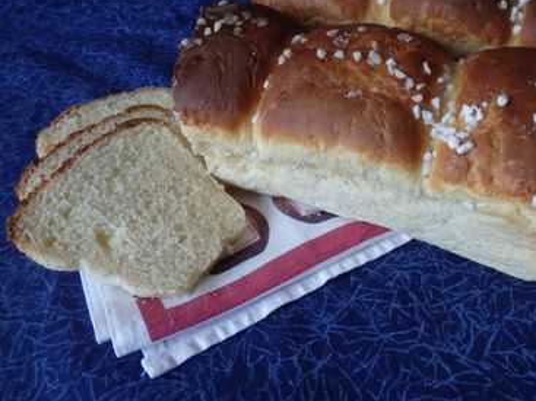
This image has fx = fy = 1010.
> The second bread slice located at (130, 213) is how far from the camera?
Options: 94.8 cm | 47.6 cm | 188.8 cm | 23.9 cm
47.6 cm
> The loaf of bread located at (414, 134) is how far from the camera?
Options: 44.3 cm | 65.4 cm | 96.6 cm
44.3 cm
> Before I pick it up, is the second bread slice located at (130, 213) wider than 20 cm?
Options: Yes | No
No
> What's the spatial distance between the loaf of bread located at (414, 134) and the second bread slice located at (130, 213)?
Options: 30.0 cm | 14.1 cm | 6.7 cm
14.1 cm
